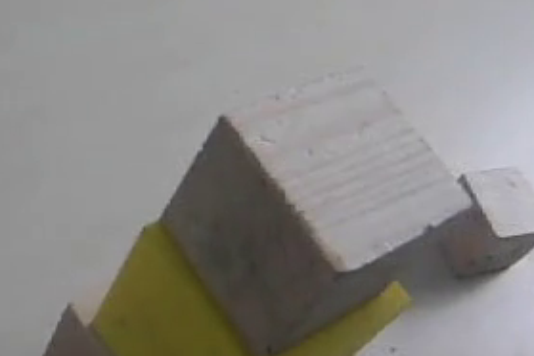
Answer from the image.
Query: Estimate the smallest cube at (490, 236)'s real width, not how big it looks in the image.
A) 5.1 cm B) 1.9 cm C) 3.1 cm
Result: A
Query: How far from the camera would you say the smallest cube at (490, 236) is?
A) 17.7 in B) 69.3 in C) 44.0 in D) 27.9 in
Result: A
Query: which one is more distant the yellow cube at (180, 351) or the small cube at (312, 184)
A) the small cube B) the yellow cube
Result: B
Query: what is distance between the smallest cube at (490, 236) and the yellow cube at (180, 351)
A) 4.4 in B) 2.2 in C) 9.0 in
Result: C
